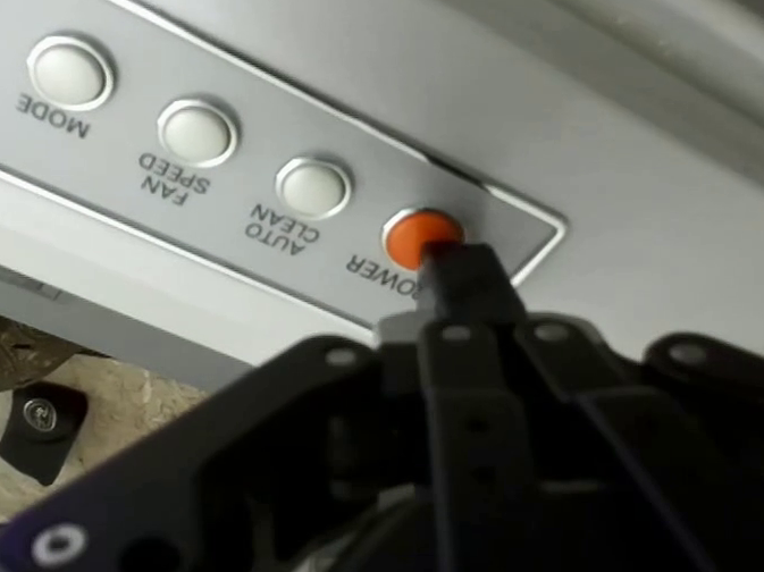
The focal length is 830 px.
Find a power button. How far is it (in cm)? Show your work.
Location: (420, 233)
Endpoints: (387, 255), (448, 215)
Size in the image = √((448 − 387)² + (255 − 215)²) = 73 px
Physical size ≈ 1.5 cm
Distance = focal length × physical size ÷ size in the image = 830 × 1.5 ÷ 73 = 17.1 cm
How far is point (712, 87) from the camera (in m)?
0.167
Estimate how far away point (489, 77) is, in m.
0.152
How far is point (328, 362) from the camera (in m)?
0.117
